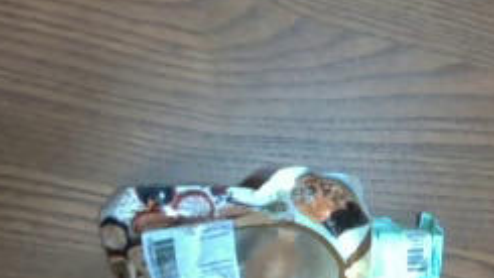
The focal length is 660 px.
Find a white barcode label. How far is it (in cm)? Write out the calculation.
Location: (188, 252)
Endpoints: (150, 269), (235, 256)
Size in pixels = √((235 - 150)² + (269 - 256)²) = 86 px
Actual size ≈ 4.6 cm
Distance = focal length · actual size / size in pixels = 660 · 4.6 / 86 = 35.3 cm
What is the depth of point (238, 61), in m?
0.39
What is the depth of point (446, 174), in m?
0.41
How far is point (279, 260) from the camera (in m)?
0.37
